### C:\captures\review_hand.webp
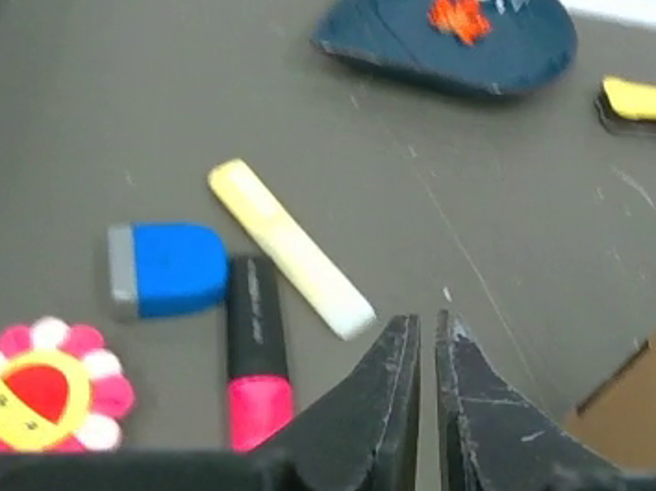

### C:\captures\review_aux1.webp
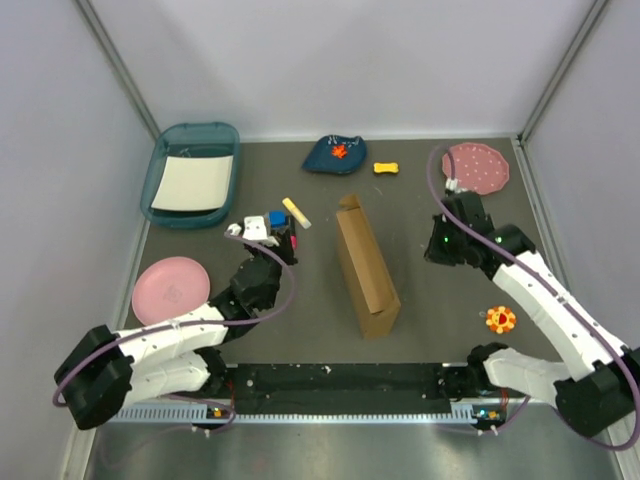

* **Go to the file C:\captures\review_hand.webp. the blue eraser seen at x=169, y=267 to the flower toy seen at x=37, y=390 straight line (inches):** 3.1
